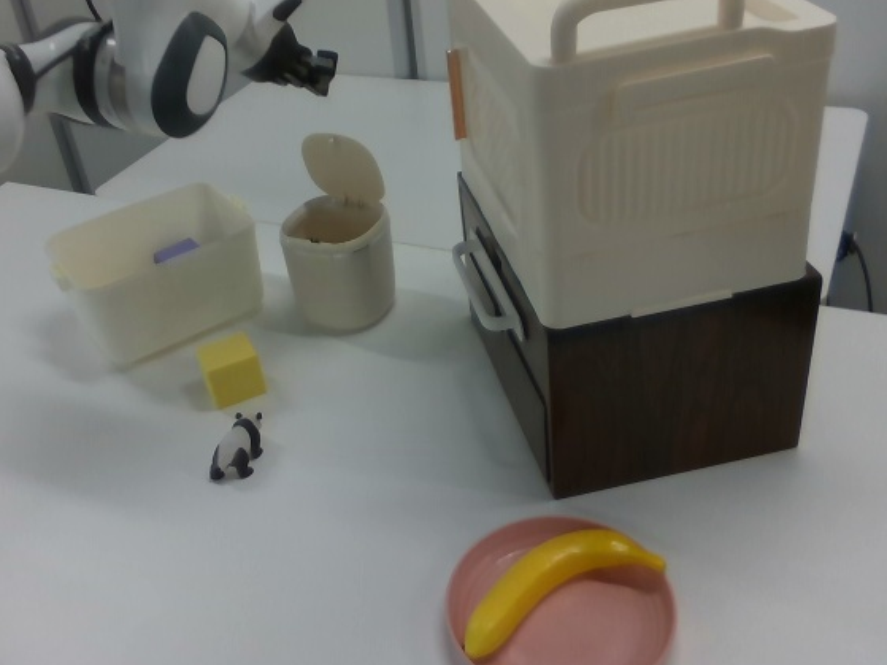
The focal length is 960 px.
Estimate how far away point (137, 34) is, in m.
0.84
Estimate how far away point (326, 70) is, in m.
1.05
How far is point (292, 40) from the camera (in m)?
1.02
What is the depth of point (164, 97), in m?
0.85
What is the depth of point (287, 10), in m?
0.96
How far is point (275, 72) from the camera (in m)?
1.02
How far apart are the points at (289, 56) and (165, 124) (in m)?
0.20
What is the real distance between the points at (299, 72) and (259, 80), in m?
0.06
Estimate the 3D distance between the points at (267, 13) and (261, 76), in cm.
9.4
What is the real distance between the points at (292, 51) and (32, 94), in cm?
28.1
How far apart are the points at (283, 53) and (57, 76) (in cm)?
23.5
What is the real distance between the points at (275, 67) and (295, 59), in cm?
3.1
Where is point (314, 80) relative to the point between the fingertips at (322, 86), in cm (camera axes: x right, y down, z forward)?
-0.6, 0.3, -4.8
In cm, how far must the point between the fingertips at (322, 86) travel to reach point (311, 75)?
5.3
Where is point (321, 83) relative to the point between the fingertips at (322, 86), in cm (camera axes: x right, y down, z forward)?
0.2, 0.9, -5.9
